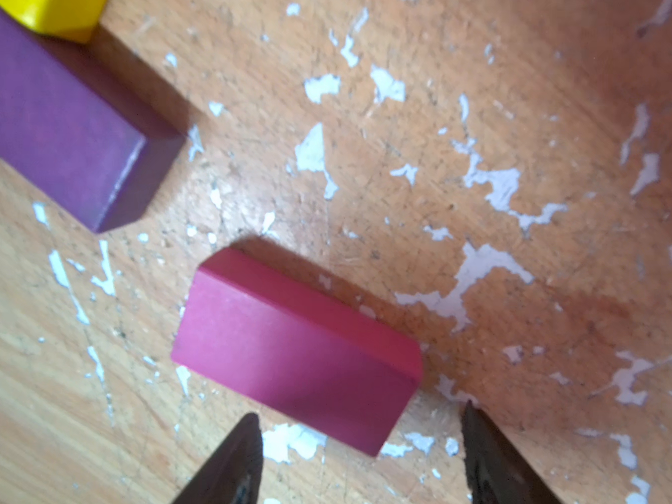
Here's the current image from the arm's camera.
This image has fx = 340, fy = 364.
At what distance from the camera does the spot at pixel [110, 480] appear?
Answer:
The spot at pixel [110, 480] sits about 13.9 cm away.
The spot at pixel [321, 502] is it farther from camera than the spot at pixel [499, 407]? (Y/N)
Answer:
Y
Tell me the distance from the viewpoint to the spot at pixel [170, 484].
Answer:
It's 13.4 cm away.
is the spot at pixel [351, 55] closer than 10 cm to the camera
(Y/N)
Answer:
Y
The spot at pixel [210, 222] — depth?
Answer:
It's roughly 9.9 cm from the lens.
I'm wondering how far the spot at pixel [499, 407] is from the spot at pixel [647, 112].
Answer:
They're about 8.3 cm apart.
